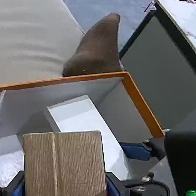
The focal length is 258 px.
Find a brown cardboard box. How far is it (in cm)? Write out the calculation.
Pixel: (65, 182)
Endpoints: (25, 189), (105, 183)
Span in the image = √((105 - 25)² + (189 - 183)²) = 80 px
Physical span ≈ 4.0 cm
Depth = focal length × physical span / span in the image = 258 × 4.0 / 80 = 12.9 cm
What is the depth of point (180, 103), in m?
0.773
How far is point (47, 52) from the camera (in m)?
0.421
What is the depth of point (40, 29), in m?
0.442
